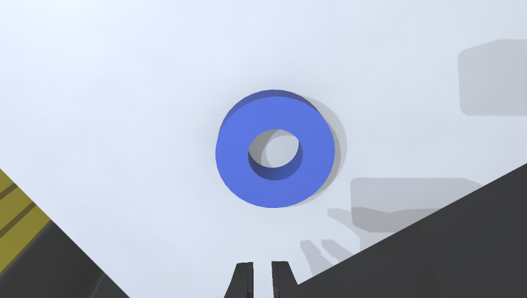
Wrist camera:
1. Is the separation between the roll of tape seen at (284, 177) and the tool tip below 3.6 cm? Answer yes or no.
no
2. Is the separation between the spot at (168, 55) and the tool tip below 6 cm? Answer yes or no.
no
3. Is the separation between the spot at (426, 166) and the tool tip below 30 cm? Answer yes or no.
yes
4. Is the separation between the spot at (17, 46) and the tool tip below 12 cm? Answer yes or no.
no
